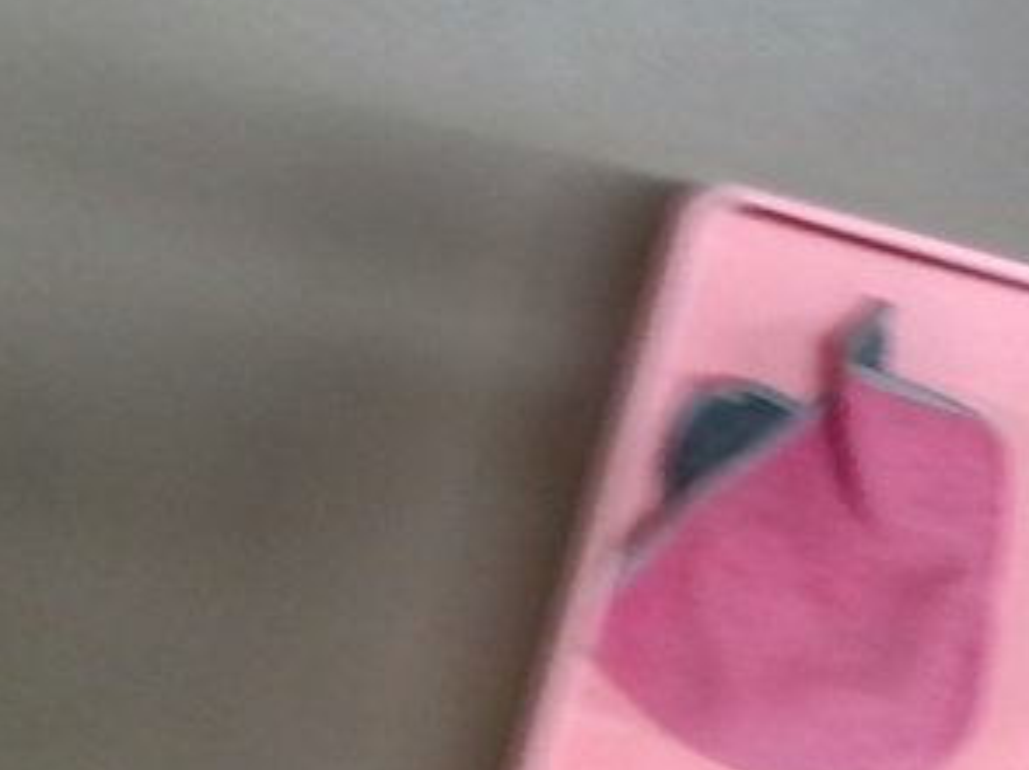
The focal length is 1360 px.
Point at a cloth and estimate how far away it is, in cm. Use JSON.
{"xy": [824, 596], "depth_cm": 46.5}
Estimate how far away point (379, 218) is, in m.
0.464
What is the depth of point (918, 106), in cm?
46.7
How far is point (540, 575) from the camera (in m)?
0.499
